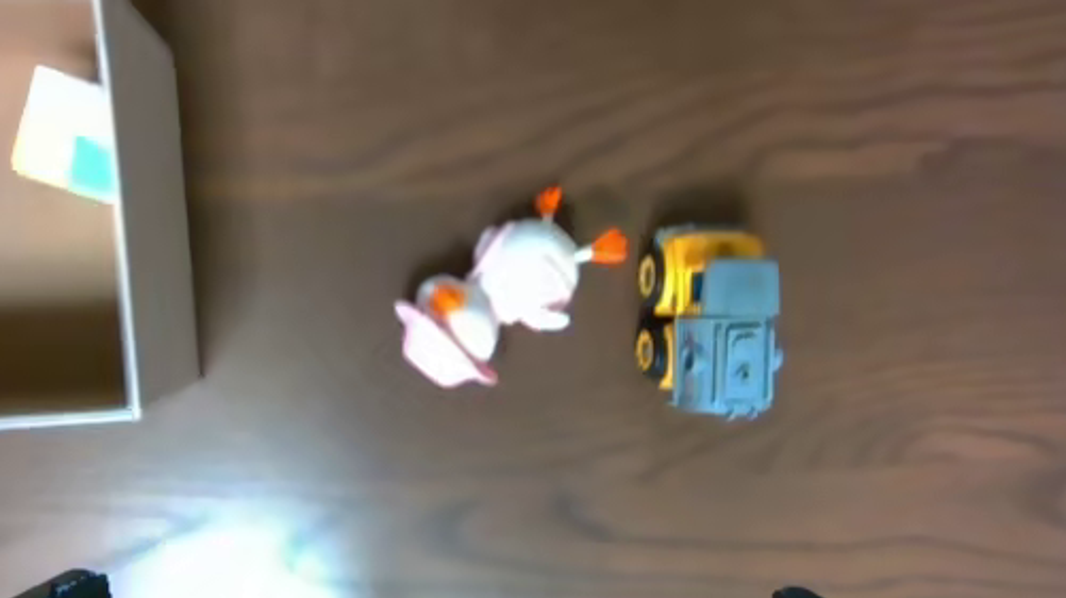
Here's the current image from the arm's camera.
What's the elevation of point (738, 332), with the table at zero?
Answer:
It's 69 millimetres up.
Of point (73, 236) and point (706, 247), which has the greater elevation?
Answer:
It's point (706, 247).
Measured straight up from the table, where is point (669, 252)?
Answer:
Its height is 34 millimetres.
